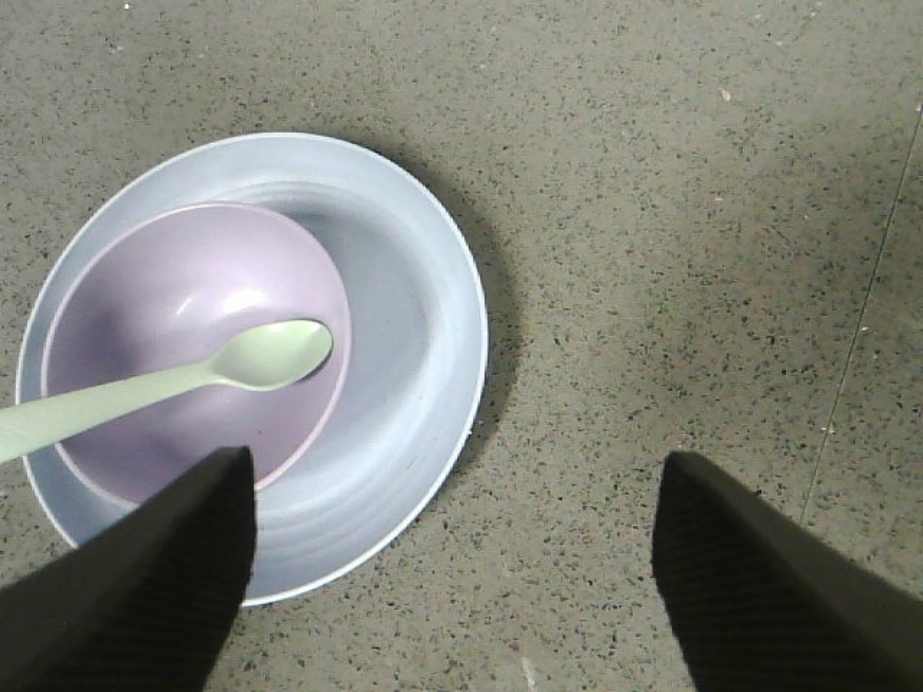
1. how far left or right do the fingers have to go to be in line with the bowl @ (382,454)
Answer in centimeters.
3.6 cm left, roughly.
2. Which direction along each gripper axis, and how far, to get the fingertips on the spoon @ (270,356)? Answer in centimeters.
Shift 8.8 cm left, 6.5 cm down and 20.2 cm forward.
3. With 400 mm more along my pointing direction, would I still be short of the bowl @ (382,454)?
Nope
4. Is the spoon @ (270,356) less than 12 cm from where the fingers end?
Nope
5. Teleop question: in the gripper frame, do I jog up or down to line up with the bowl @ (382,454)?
In the gripper frame, the vertical direction toward the bowl @ (382,454) is down.
